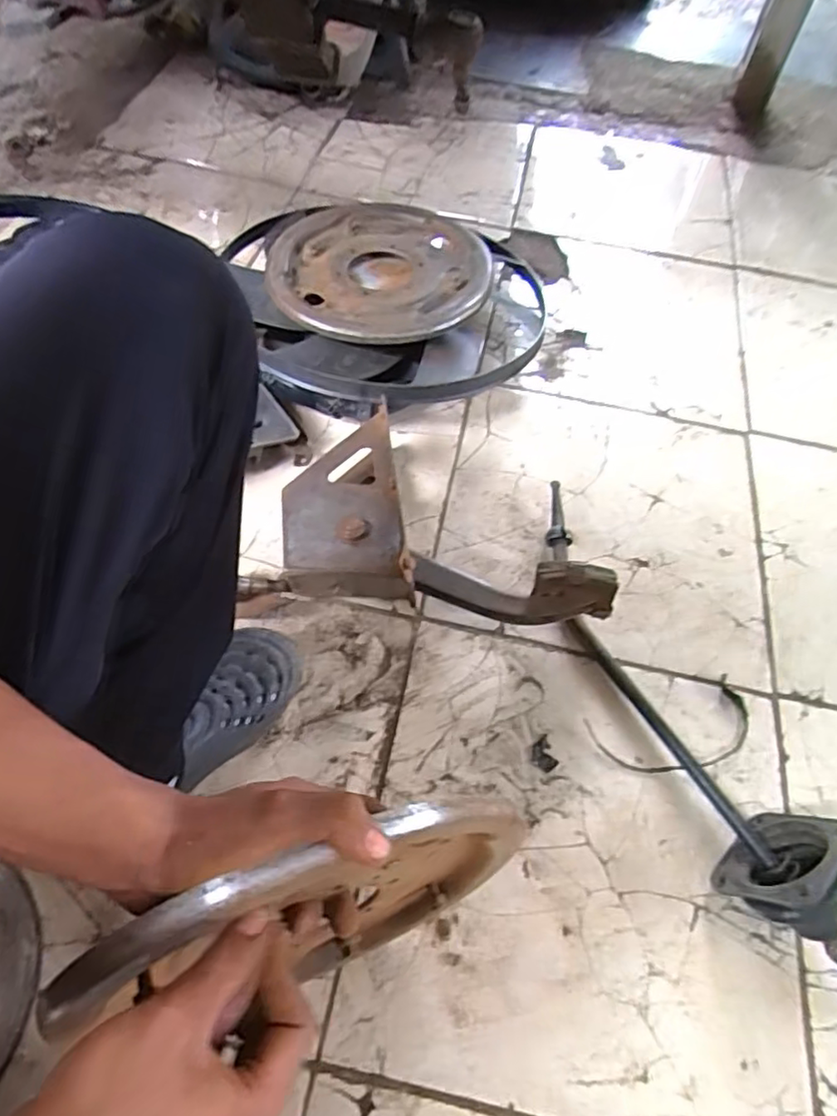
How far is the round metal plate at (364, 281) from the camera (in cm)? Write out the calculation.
Opposite edges: (263, 273), (492, 273)
Physical span ≈ 30.8 cm
Apparent span = 492 - 263 = 229 px
Focal length ≈ 620 px
Distance from the camera = focal length × physical span / apparent span = 620 × 30.8 / 229 = 83.4 cm
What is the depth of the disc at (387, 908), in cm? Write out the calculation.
Opposite edges: (36, 1019), (526, 825)
Physical span ≈ 34.1 cm
Apparent span = √((526 - 36)² + (1019 - 825)²) = 527 px
Distance from the camera = focal length × physical span / apparent span = 620 × 34.1 / 527 = 40.1 cm
